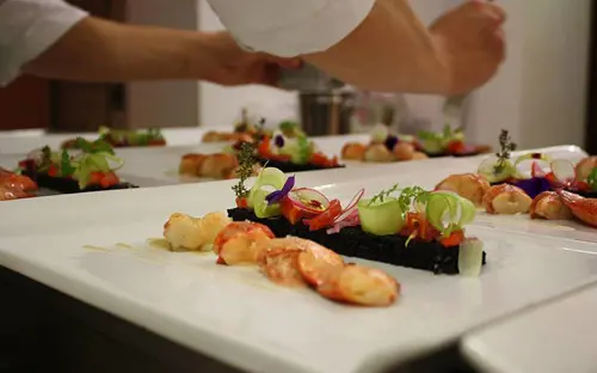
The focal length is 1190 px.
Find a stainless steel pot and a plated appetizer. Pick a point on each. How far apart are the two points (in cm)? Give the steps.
Stainless steel pot: pixel (326, 112), depth ≈ 177.3 cm
Plated appetizer: pixel (367, 222), depth ≈ 63.9 cm
Offset across the image ≈ 12.9 cm
Depth offset = 177.3 - 63.9 = 113.4 cm
Distance = sqrt(offset across the image^2 + depth offset^2) = sqrt(12.9^2 + 113.4^2) = 114.1 cm
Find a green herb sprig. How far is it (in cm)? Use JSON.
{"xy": [245, 169], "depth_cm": 71.9}
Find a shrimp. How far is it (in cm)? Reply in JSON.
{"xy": [361, 287], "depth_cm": 54.2}
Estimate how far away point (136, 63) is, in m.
1.352
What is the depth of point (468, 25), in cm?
123.2
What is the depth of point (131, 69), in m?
1.355
